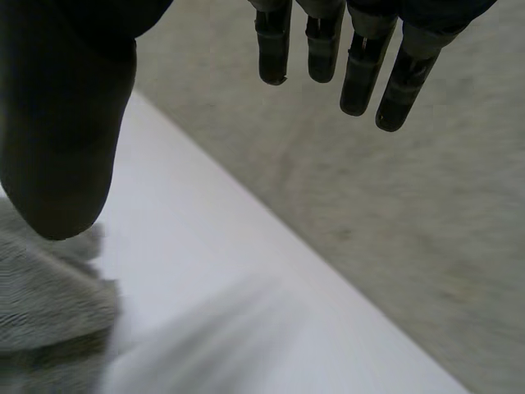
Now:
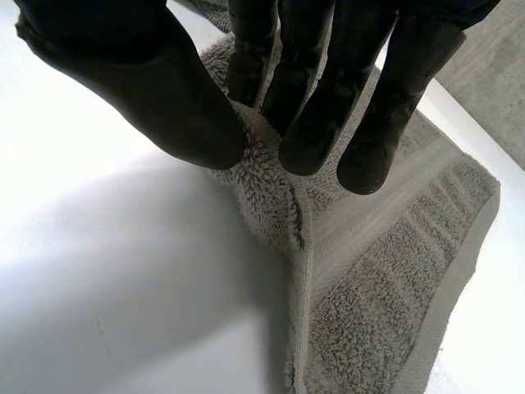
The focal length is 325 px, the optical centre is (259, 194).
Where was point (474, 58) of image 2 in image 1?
[267, 169]
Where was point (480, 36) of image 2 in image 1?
[266, 151]
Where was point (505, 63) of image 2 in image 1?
[289, 173]
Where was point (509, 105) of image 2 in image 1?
[300, 206]
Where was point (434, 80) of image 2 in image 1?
[241, 188]
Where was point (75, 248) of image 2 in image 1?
out of view
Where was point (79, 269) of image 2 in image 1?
out of view
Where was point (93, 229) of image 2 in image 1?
out of view
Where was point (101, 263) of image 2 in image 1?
out of view
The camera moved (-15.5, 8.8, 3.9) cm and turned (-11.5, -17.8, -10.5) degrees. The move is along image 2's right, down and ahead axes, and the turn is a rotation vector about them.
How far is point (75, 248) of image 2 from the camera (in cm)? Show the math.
Same point in image 1: out of view, so can't triangulate
Depth ≈ 17.6 cm
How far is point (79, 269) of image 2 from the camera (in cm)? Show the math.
Same point in image 1: out of view, so can't triangulate
Depth ≈ 17.2 cm
